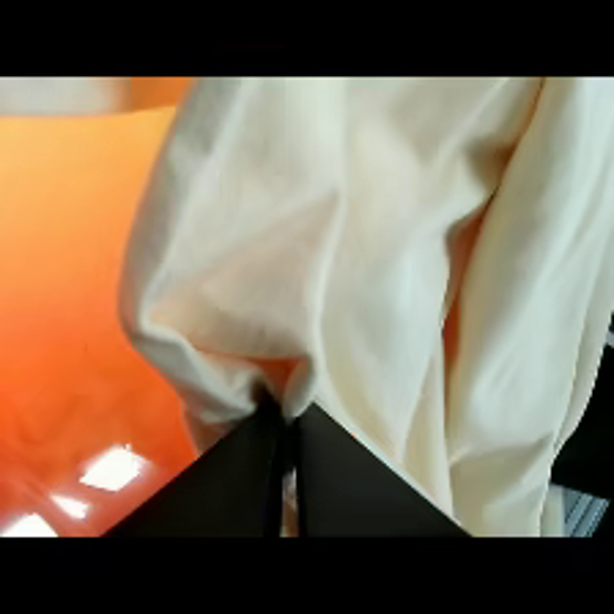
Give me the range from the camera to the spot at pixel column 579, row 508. About 61.6 cm.
